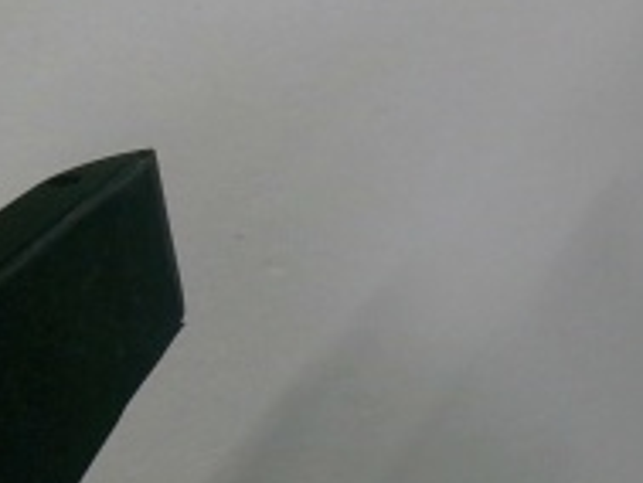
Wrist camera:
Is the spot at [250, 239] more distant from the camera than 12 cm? Yes.
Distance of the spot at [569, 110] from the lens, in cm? 16.2 cm.
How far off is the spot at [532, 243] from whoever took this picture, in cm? Roughly 14.7 cm from the viewpoint.
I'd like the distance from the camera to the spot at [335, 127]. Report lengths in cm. The camera is 16.5 cm from the spot at [335, 127].
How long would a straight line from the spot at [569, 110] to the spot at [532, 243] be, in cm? About 3.7 cm, straight-line.
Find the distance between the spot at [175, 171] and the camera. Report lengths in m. That's 0.163 m.
